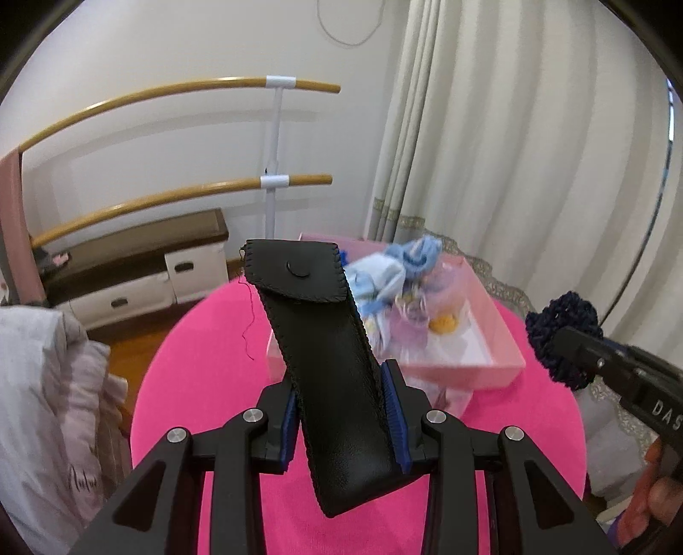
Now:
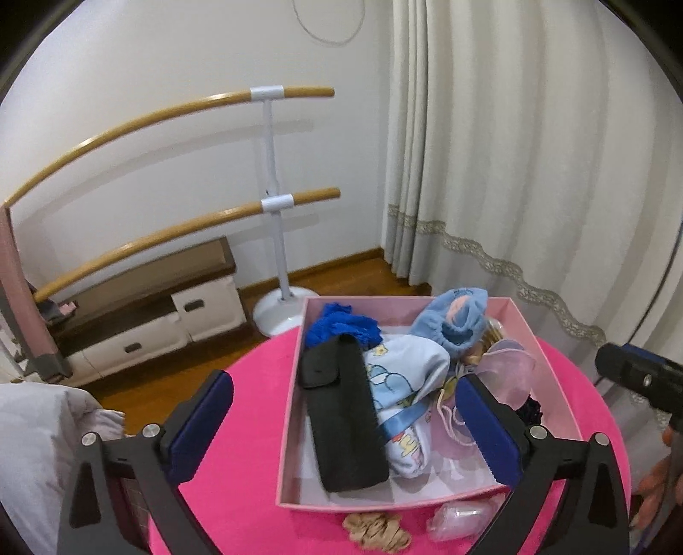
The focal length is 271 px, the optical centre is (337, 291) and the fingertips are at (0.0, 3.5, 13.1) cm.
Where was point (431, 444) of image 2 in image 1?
[389, 336]
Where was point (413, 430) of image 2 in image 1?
[375, 318]
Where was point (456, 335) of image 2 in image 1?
[414, 264]
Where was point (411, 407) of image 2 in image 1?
[374, 302]
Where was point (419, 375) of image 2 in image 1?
[381, 277]
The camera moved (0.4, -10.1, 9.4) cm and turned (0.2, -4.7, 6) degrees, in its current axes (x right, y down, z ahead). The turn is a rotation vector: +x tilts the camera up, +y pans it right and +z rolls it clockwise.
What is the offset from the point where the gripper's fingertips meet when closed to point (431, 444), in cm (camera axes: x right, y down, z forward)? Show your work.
In image 1: (389, 336)
Lens distortion: too large to triangulate
Depth by eye ≈ 24.2 cm
Right of the camera ≈ 9.9 cm
Down from the camera ≈ 16.2 cm
From the fingertips = (right, down, depth) − fingertips = (9.9, 16.2, 24.2) − (0.0, 3.5, 13.1) = (9.9, 12.7, 11.1) cm
Between the fingers? no
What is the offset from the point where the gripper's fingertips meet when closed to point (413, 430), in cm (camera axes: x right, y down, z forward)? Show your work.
In image 1: (375, 318)
Lens distortion: too large to triangulate
Depth by eye ≈ 23.0 cm
Right of the camera ≈ 7.3 cm
Down from the camera ≈ 13.4 cm
From the fingertips = (right, down, depth) − fingertips = (7.3, 13.4, 23.0) − (0.0, 3.5, 13.1) = (7.3, 9.9, 9.9) cm
Between the fingers? no
